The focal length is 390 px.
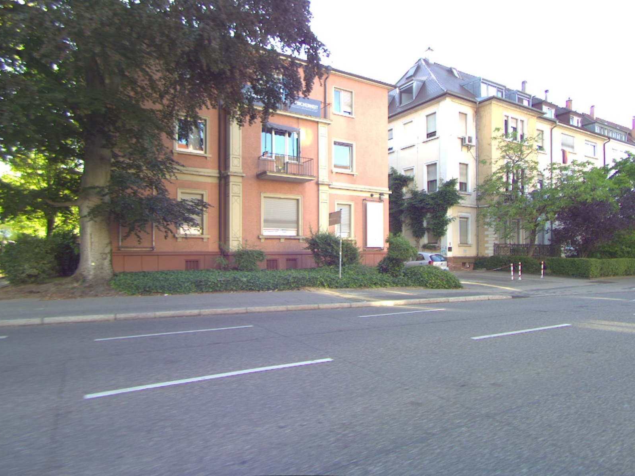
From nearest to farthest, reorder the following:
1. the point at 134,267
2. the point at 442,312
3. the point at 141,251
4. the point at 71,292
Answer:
the point at 442,312 → the point at 71,292 → the point at 134,267 → the point at 141,251

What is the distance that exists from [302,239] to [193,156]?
6732 mm

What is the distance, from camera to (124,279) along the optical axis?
12.6 m

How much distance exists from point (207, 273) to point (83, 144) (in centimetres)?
574

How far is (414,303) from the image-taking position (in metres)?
11.3

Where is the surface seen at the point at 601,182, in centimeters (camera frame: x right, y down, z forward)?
(1639, -308, 2330)

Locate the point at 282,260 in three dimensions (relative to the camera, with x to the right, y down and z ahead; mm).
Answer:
(-1782, 1080, 19829)

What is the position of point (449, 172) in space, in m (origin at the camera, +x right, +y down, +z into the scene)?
(9.19, -4.38, 27.77)

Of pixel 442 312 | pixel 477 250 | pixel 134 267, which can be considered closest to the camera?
pixel 442 312

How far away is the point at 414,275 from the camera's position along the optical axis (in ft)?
54.4

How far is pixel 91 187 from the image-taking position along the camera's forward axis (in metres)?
12.6

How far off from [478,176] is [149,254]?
23316 mm

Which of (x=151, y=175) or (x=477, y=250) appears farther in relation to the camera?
(x=477, y=250)

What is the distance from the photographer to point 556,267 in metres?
24.0

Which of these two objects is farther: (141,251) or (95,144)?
(141,251)

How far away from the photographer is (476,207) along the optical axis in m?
29.3

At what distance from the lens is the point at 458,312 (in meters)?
9.24

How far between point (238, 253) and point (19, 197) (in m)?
7.85

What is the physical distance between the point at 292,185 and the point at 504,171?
14.7 meters

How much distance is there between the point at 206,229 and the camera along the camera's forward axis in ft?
60.3

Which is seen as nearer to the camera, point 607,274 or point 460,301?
point 460,301

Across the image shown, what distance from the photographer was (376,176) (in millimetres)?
24222

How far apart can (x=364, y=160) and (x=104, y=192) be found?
15010 millimetres
